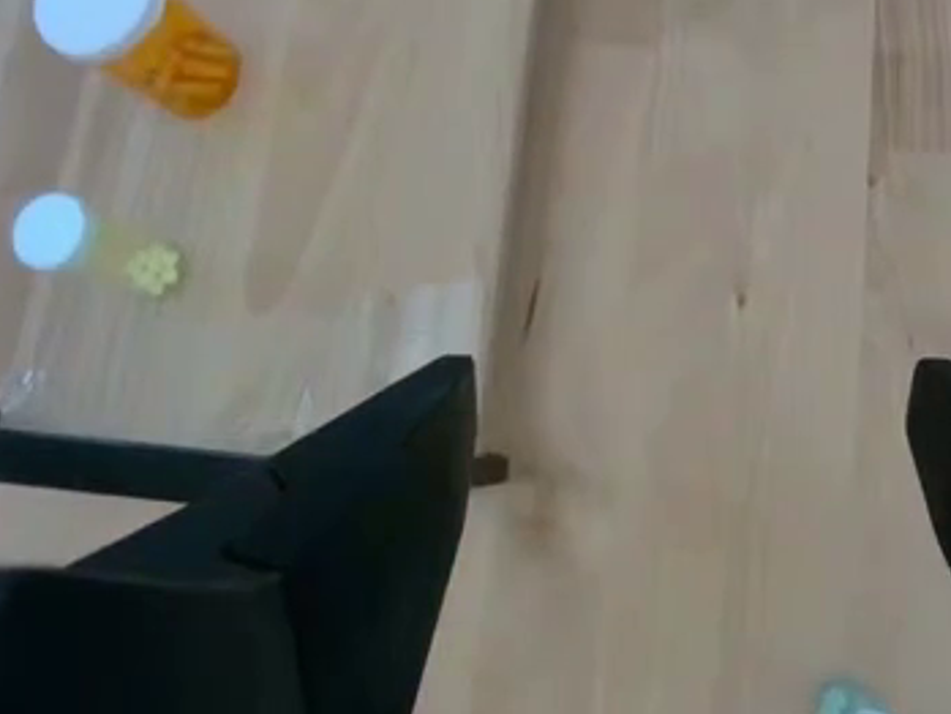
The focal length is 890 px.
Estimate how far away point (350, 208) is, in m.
0.352
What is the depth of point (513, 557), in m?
0.355
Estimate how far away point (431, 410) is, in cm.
9.0
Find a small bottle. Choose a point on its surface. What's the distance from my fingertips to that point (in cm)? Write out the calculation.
Where the fingertips would meet: at (691, 414), depth ≈ 11.0 cm
Small bottle: at (66, 241), depth ≈ 29.5 cm
Forward = object depth - fingertip depth = 29.5 - 11.0 = 18.5 cm
Right of the fingertips ≈ -19.3 cm
Down from the fingertips ≈ -2.6 cm
Distance = √(forward² + right² + down²) = √(18.5² + (-19.3)² + (-2.6)²) = 26.9 cm
